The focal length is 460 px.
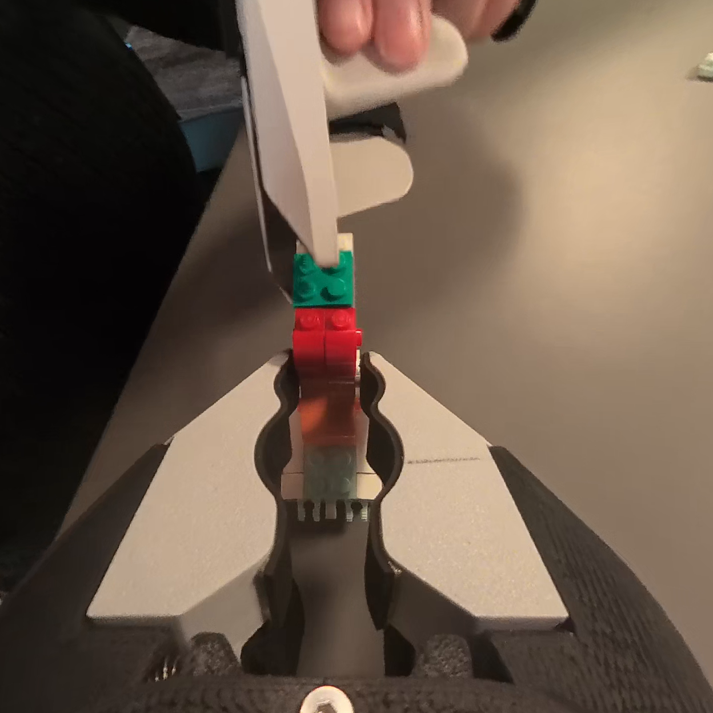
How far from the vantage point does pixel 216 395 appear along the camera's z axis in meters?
0.206

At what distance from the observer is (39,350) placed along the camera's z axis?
0.695ft

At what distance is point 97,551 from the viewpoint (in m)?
0.068

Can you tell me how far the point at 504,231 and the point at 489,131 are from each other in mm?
60

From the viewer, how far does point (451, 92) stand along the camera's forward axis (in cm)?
25.0

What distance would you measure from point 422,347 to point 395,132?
0.094 meters

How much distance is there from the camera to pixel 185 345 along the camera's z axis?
22.6 centimetres

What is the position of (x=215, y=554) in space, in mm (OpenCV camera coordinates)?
(-23, 32, 69)

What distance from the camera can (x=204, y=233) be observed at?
0.869 feet

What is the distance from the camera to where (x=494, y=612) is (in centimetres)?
6.2

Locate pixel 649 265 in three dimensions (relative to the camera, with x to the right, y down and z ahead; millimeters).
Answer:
(102, -30, 172)

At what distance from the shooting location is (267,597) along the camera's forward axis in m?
0.068

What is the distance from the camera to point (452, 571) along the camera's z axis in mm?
68

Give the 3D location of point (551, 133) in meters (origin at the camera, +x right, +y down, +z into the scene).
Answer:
(0.083, -0.095, 0.216)
